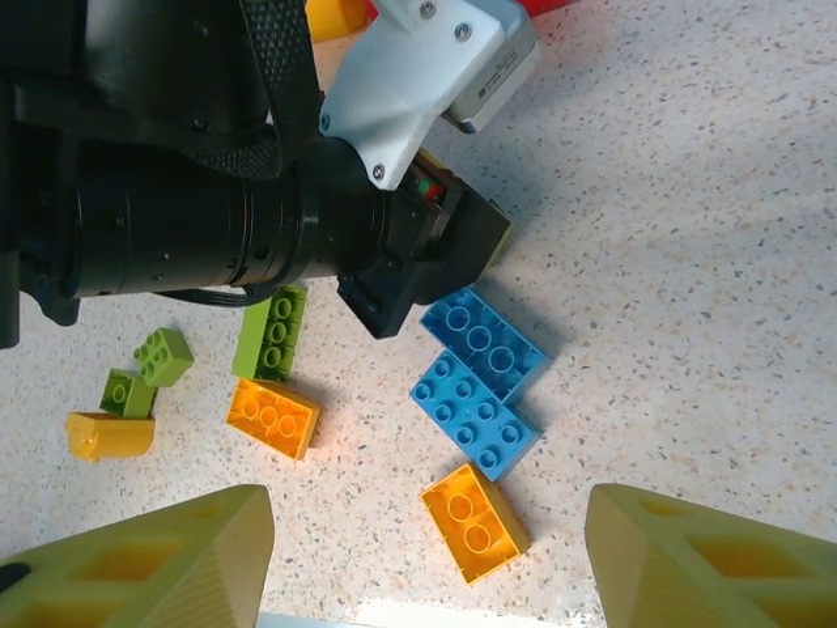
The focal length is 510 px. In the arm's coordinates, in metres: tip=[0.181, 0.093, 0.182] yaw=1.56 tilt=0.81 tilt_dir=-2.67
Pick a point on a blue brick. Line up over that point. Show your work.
Blue brick: pixel (487, 431)
Going straight down, the gripper lands at: (588, 465)
Gap right in the image ≈ -0.044 m
Gap up in the image ≈ 0.018 m
Image right, in the arm's axes = (cos(yaw), sin(yaw)) = (cos(1.56), sin(1.56)) = (0.011, 1.000)
Image up, in the arm's axes = (-sin(yaw), cos(yaw)) = (-1.000, 0.011)
Move = gap right × image right + gap up × image up = -0.044 × (0.011, 1.000) + 0.018 × (-1.000, 0.011) = (-0.018, -0.044) m
New position = tip + move = (0.181, 0.093) + (-0.018, -0.044) = (0.163, 0.049) m
Length of the move = √((-0.018)² + (-0.044)²) = 0.048 m
Lined up before moving (within 0.02 m)? 0.048 ≥ 0.02, so no
